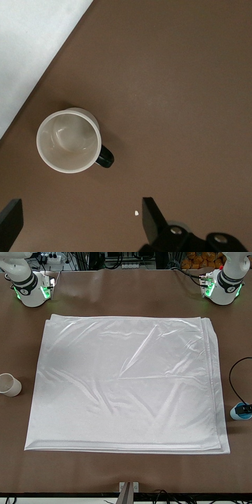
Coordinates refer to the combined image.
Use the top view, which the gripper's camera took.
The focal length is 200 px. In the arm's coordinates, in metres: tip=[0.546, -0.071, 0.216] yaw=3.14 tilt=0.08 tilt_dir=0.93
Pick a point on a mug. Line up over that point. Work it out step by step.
Mug: pixel (69, 138)
Spot straight below the gripper: (94, 139)
Gap right in the image ≈ -0.047 m
Gap up in the image ≈ -0.001 m
Image right, in the arm's axes = (cos(yaw), sin(yaw)) = (cos(3.14), sin(3.14)) = (-1.000, 0.002)
Image up, in the arm's axes = (-sin(yaw), cos(yaw)) = (-0.002, -1.000)
Move = gap right · image right + gap up · image up = -0.047 · (-1.000, 0.002) + (-0.001) · (-0.002, -1.000) = (0.047, 0.001) m
Target = tip + move = (0.546, -0.071) + (0.047, 0.001) = (0.593, -0.070) m
Length of the move = √(0.047² + 0.001²) = 0.047 m
Lined up before the move (within 0.02 m)? 0.047 ≥ 0.02, so no
